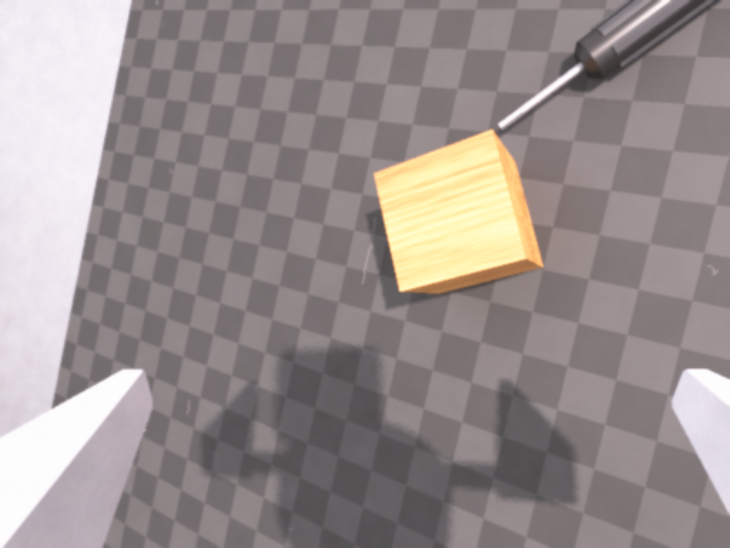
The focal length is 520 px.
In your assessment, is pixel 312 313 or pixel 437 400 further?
pixel 312 313

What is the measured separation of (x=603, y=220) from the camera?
20.5cm

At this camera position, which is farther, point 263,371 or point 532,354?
point 263,371

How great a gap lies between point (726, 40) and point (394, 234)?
5.49 inches

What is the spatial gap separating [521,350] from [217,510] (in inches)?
7.16

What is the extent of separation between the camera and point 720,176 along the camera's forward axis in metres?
0.189

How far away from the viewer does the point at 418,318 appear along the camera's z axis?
235 millimetres

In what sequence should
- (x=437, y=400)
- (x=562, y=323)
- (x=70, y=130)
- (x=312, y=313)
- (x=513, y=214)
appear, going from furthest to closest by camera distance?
(x=70, y=130) → (x=312, y=313) → (x=437, y=400) → (x=562, y=323) → (x=513, y=214)

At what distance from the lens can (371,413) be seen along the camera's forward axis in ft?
0.797

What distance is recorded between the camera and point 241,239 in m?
0.281

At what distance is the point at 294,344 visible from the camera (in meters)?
0.263

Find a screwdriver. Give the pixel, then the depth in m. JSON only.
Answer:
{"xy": [620, 40], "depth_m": 0.189}

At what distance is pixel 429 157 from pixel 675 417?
13.0 cm

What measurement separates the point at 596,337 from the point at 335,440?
0.126m

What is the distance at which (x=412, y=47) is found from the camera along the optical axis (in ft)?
0.799

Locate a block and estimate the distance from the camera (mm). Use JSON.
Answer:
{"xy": [456, 217], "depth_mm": 183}

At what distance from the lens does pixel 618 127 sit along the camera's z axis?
0.670 ft

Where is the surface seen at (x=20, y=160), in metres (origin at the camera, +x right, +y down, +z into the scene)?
(-0.945, -0.311, 1.438)

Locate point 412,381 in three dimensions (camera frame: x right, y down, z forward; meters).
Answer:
(0.021, 0.048, 0.235)
